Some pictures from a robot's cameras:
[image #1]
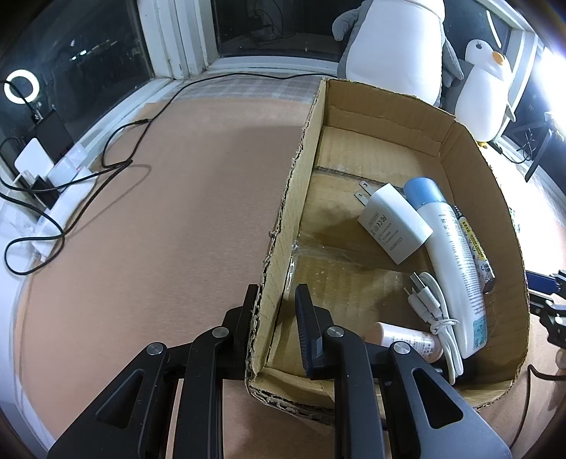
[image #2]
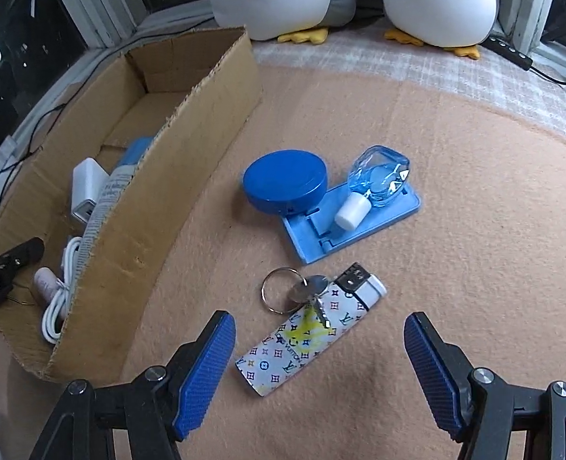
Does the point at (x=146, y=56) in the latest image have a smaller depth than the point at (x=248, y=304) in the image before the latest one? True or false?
False.

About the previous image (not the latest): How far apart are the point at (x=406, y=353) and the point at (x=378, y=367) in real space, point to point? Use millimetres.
12

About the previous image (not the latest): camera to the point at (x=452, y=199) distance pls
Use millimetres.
169

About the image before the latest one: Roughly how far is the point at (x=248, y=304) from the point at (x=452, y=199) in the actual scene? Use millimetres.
217

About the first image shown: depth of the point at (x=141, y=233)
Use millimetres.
161

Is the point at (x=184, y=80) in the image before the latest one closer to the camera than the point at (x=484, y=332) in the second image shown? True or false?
False.

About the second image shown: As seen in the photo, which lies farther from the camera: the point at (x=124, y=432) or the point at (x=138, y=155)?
point at (x=138, y=155)

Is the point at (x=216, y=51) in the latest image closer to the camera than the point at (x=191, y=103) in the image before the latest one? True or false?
True.

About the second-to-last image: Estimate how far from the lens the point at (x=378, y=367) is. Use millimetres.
63

